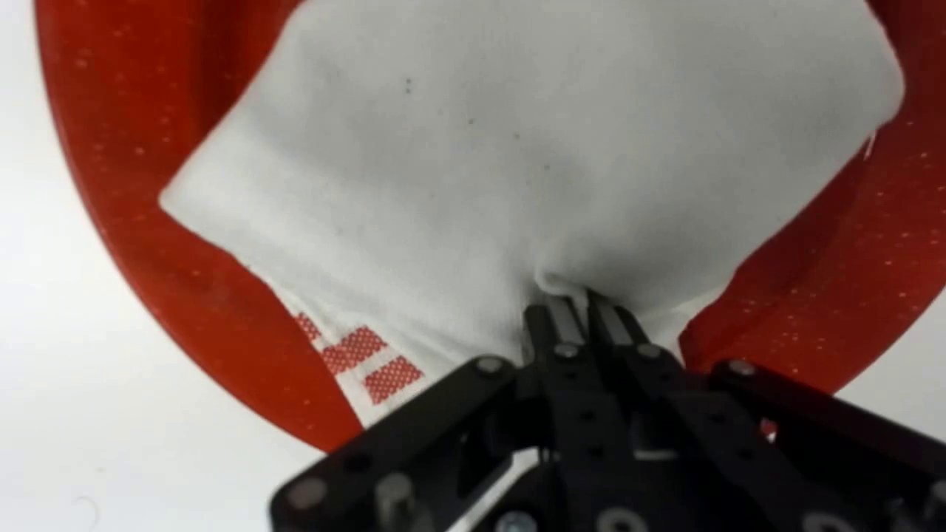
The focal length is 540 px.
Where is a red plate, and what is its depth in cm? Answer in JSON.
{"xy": [149, 61], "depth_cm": 15.4}
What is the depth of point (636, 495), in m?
0.077
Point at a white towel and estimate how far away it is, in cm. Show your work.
Pixel: (471, 154)
Endpoints: (220, 246), (884, 34)
Span in the image = √((884 - 220)² + (246 - 34)²) = 697 px
Physical span ≈ 20.4 cm
Depth = focal length · physical span / span in the image = 540 · 20.4 / 697 = 15.8 cm
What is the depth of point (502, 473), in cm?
12.3
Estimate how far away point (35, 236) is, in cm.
19.0
